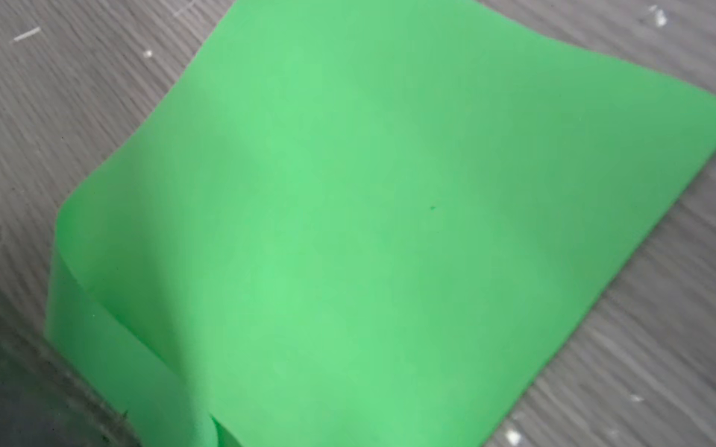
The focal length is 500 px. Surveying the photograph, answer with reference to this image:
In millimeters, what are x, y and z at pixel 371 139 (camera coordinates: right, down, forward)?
(2, -17, 113)

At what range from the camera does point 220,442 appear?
95mm

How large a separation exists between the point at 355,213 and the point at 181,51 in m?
0.061

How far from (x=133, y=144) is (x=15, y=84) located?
45mm

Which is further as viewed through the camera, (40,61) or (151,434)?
(40,61)

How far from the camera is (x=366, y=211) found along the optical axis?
0.108m

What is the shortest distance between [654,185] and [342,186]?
0.183 feet

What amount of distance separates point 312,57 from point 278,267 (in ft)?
0.157

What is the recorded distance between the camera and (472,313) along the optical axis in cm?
10.3

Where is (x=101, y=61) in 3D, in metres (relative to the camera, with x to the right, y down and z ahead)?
(-0.069, -0.041, 0.123)

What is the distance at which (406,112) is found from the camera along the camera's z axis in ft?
0.376

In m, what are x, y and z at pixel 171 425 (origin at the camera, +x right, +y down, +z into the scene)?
(-0.038, 0.039, 0.096)

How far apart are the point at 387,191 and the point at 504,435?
0.047 meters

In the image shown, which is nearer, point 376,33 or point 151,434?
point 151,434

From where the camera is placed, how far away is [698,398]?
0.327 ft

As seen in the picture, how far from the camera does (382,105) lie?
0.378 feet

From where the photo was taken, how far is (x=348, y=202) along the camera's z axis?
0.108 m

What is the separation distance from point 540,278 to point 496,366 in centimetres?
1.8

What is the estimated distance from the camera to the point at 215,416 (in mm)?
97

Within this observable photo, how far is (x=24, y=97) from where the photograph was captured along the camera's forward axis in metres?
0.121
